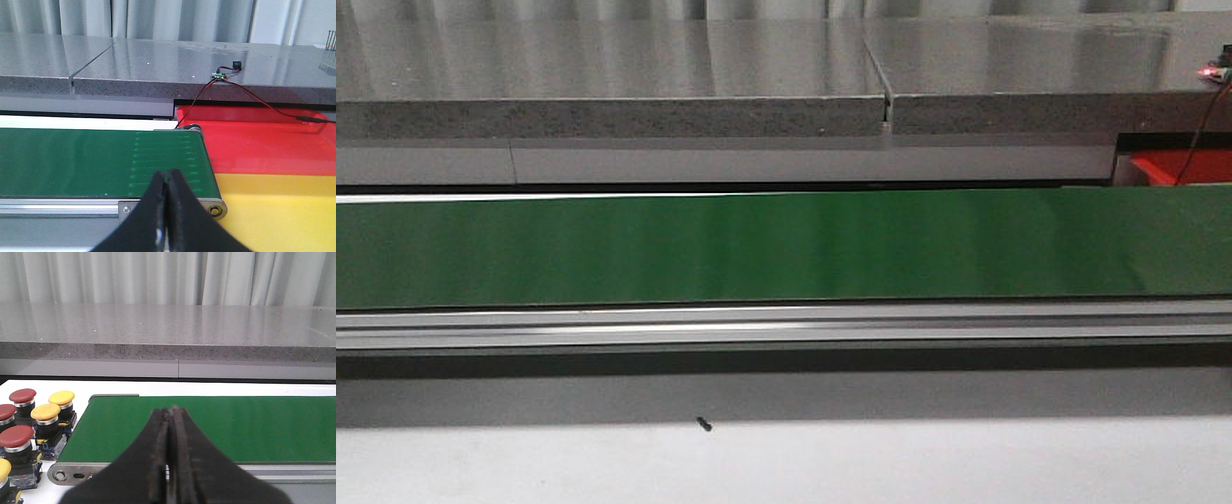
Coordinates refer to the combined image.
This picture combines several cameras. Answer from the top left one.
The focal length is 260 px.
- If the end effector should aim straight at the yellow tray @ (283, 210), what in-plane move is needed?
- Correction is 154 millimeters right and 168 millimeters down.
- Forward distance along the gripper's axis, fingertips to the yellow tray @ (283, 210)?
- Estimated 190 millimeters.
